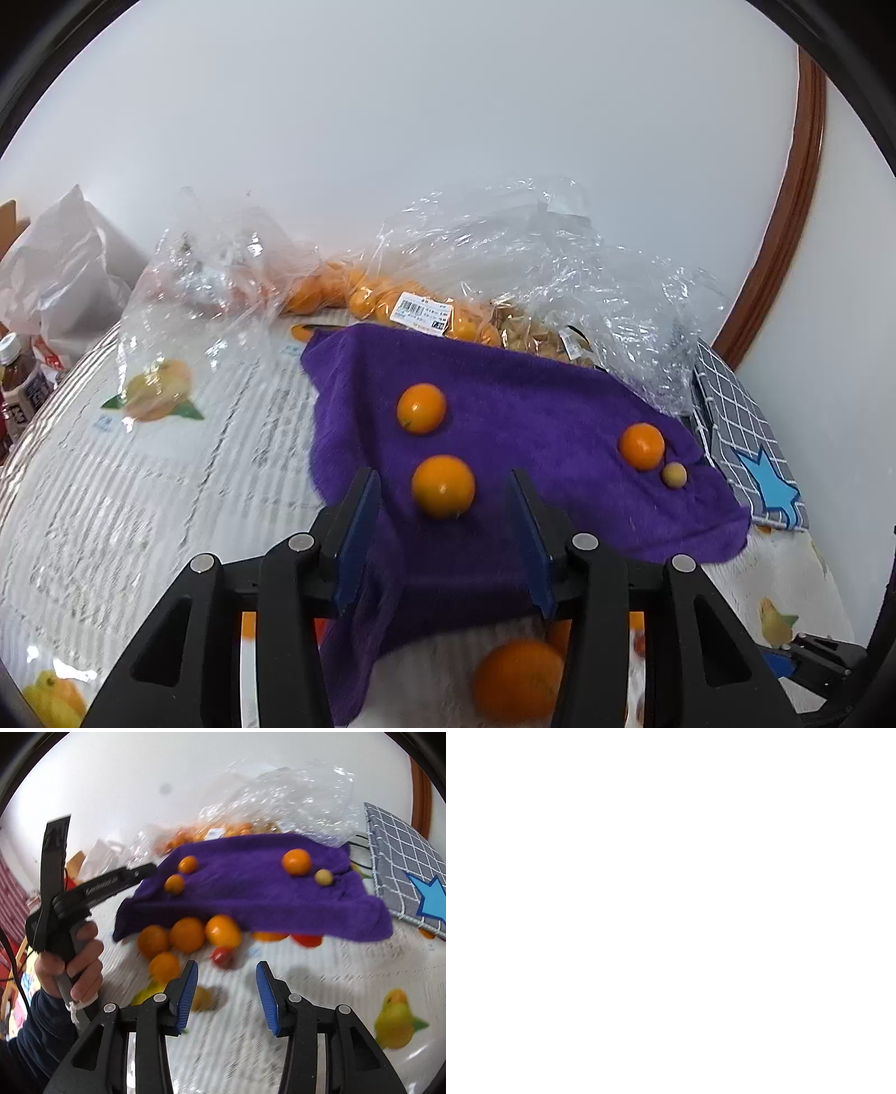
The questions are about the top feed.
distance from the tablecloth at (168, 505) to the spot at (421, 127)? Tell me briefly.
Looks like 16.6 inches.

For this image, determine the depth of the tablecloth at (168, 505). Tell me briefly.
I'd estimate 5.1 inches.

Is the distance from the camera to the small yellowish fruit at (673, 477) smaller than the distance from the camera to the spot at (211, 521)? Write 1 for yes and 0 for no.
0

